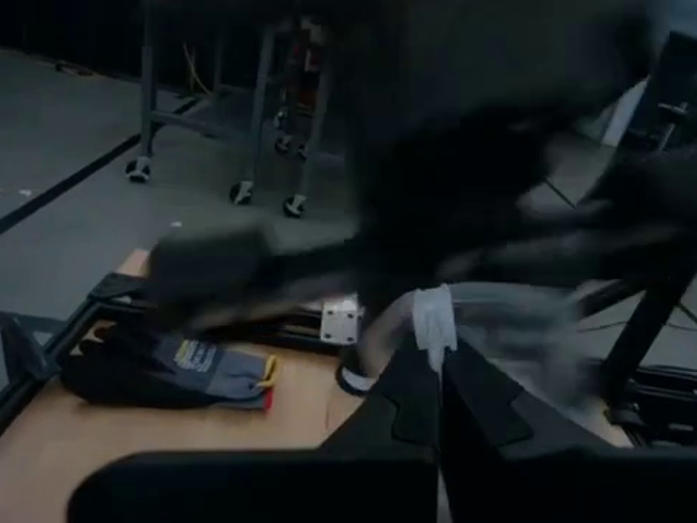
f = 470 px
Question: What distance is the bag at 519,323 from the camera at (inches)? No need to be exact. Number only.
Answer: 5

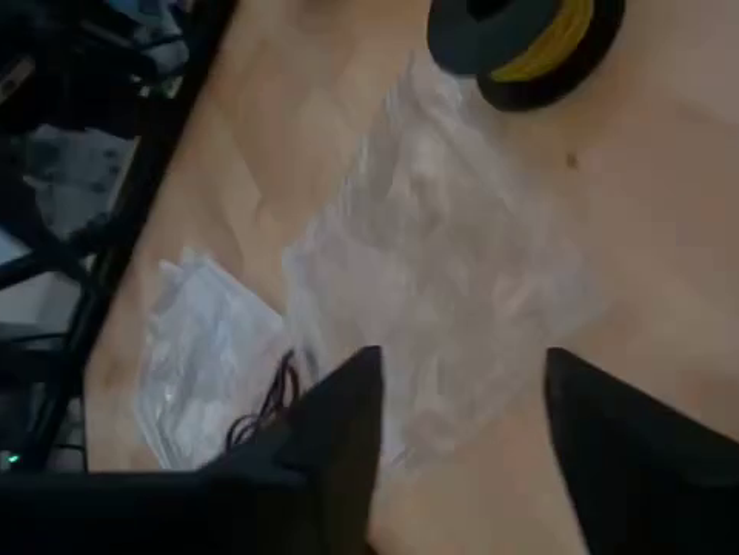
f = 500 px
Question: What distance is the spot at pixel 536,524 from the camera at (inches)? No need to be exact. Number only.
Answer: 6

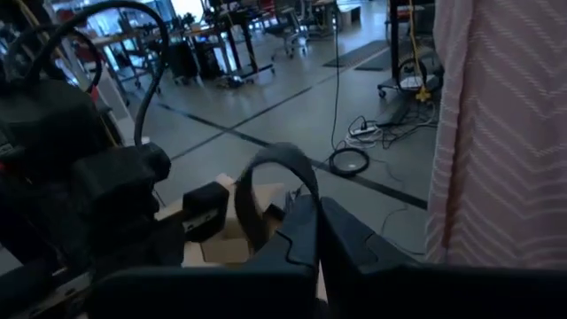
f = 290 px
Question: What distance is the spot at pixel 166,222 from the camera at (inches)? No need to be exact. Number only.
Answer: 10

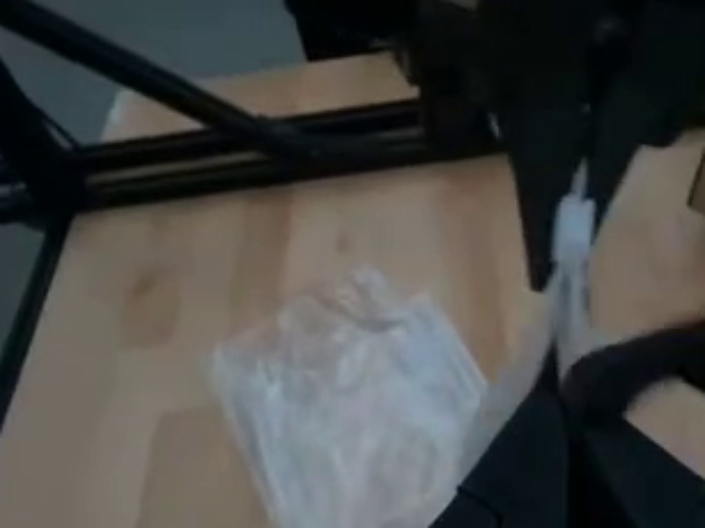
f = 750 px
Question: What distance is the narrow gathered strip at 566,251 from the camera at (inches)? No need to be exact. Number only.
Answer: 7

